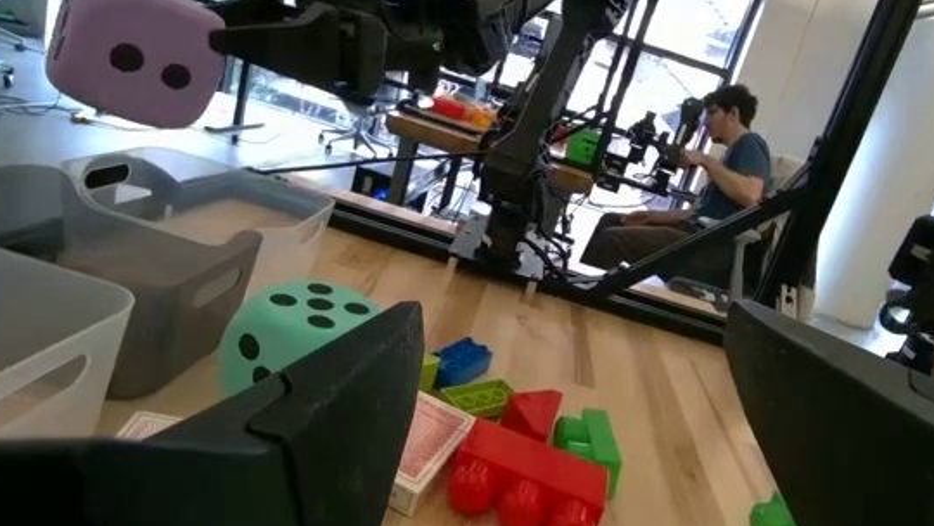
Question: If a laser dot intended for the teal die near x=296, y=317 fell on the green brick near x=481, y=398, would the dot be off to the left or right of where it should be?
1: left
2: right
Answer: 2

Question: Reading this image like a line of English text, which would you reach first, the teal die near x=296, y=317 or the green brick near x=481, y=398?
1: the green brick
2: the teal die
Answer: 2

